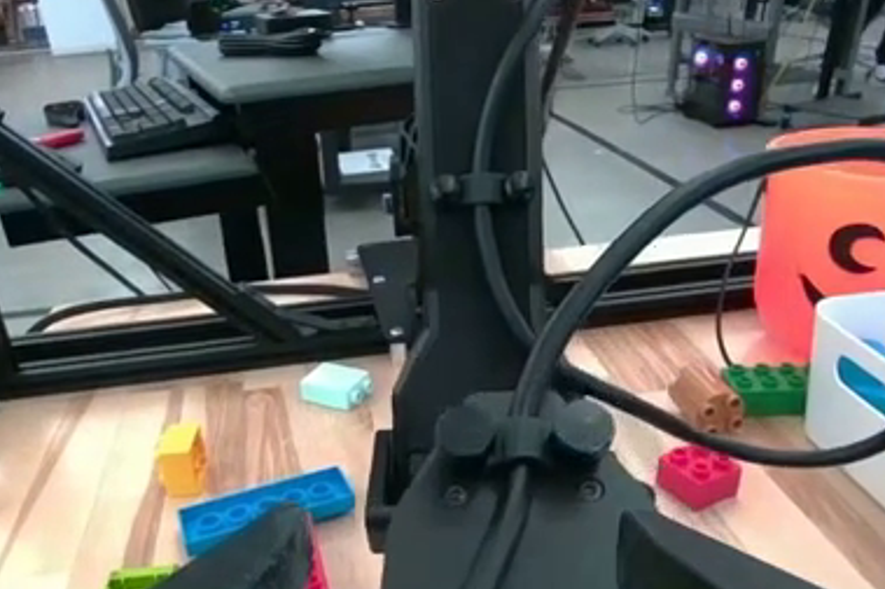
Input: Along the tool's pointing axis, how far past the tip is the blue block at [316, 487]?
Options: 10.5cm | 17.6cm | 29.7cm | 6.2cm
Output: 29.7cm
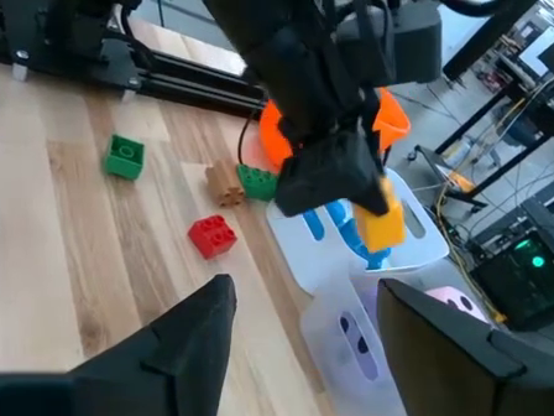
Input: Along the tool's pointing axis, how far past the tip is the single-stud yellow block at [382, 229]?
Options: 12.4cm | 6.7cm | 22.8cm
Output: 12.4cm
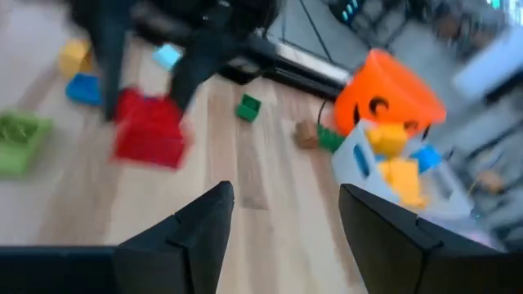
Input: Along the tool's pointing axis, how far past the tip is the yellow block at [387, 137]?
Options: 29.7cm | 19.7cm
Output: 29.7cm
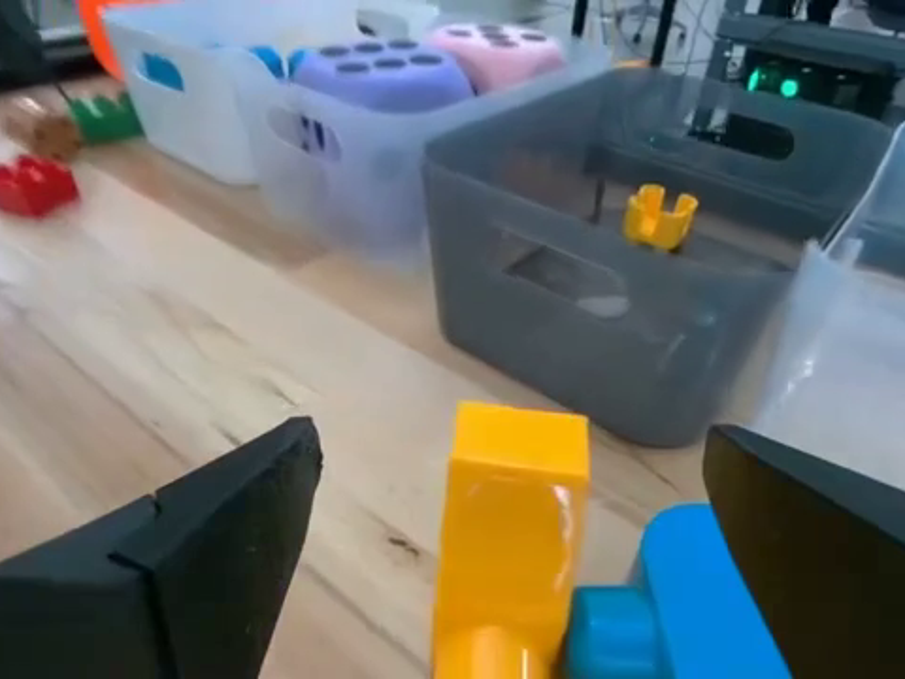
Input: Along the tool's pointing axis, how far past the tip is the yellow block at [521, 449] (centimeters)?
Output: 2.7cm
